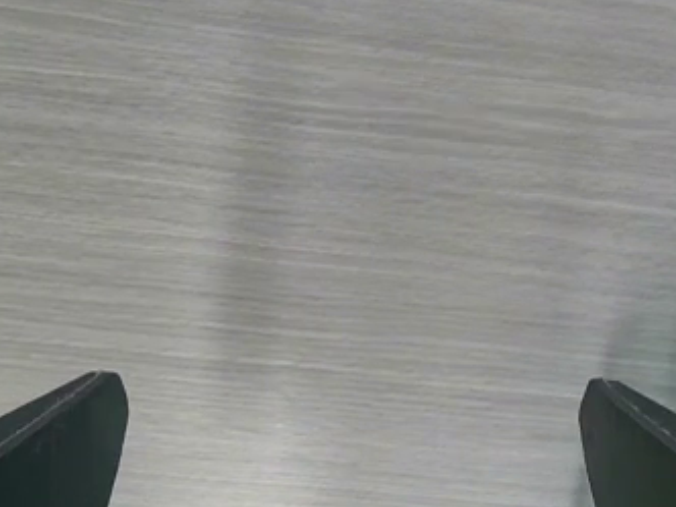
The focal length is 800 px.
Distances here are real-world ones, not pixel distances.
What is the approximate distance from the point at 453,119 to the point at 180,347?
0.528 ft

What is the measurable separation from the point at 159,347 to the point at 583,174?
0.209 meters

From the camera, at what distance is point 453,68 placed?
0.370 metres

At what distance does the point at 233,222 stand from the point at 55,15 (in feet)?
0.398

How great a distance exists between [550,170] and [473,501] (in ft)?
0.513

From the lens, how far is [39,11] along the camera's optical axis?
1.190 ft

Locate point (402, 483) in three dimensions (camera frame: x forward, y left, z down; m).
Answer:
(0.355, -0.029, 0.104)

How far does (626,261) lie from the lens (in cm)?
36.7

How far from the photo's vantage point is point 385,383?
0.358 metres

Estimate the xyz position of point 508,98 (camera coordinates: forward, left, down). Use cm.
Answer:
(37.0, -7.9, -7.1)

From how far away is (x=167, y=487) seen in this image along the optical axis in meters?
0.349

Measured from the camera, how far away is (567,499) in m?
0.358

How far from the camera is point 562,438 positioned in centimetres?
36.0

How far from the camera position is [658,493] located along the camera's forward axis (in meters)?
0.108

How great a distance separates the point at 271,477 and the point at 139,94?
181 millimetres

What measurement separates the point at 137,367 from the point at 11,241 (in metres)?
0.078

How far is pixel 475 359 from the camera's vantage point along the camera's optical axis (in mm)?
361

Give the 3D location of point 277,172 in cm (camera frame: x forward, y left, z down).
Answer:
(36.2, 2.7, -3.6)
